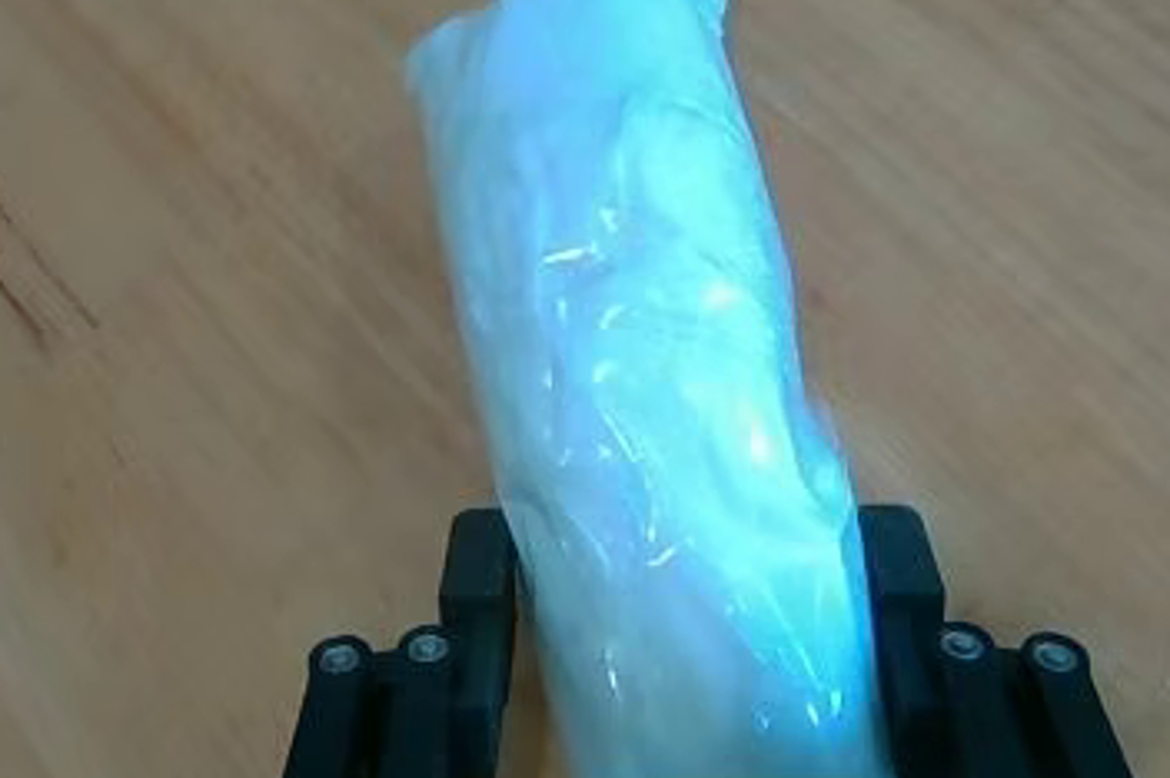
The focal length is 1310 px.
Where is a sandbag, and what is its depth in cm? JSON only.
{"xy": [643, 390], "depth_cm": 16.0}
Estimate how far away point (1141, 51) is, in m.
0.213
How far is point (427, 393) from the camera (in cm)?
20.8
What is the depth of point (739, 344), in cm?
16.3
